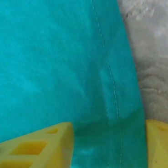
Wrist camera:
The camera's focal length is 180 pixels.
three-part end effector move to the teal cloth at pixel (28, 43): left: 5 centimeters, up: 4 centimeters, forward: 3 centimeters
